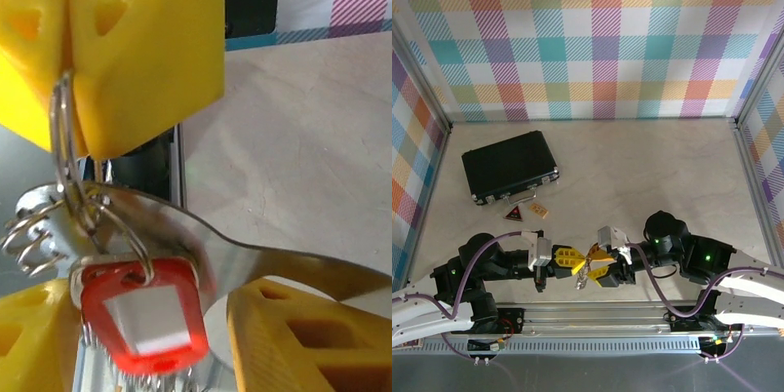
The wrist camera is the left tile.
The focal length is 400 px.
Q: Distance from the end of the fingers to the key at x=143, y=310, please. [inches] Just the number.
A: 0.4
